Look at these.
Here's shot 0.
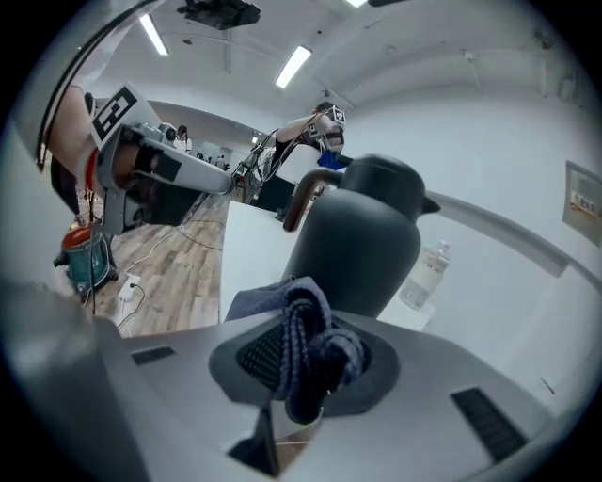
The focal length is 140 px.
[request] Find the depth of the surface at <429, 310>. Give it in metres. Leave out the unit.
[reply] 0.332
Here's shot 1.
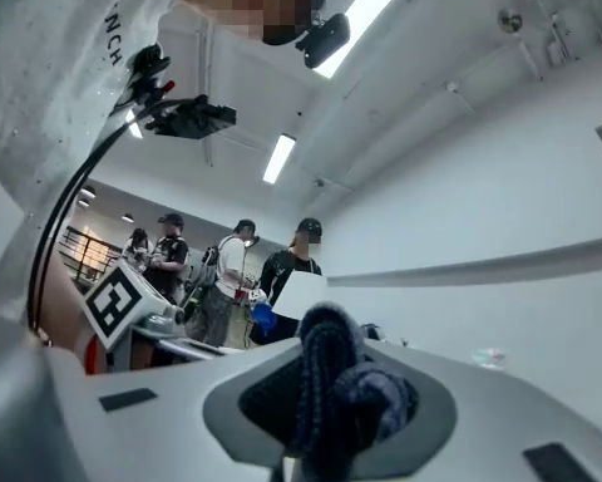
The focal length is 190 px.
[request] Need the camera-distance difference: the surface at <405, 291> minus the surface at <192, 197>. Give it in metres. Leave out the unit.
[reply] -2.299
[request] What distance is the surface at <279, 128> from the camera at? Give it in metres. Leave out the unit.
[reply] 3.011
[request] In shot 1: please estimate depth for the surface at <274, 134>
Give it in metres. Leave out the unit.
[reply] 3.181
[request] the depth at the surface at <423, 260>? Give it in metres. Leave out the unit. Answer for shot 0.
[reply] 0.313
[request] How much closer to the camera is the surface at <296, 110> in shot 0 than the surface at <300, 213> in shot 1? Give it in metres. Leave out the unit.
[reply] 1.716
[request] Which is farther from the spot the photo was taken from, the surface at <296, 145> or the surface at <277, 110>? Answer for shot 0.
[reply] surface at <277, 110>
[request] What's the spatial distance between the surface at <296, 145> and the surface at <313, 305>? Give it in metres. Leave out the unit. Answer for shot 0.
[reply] 0.695
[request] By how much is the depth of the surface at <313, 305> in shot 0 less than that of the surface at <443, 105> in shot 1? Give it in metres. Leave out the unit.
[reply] 1.409
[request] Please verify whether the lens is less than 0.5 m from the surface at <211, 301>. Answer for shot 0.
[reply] No.
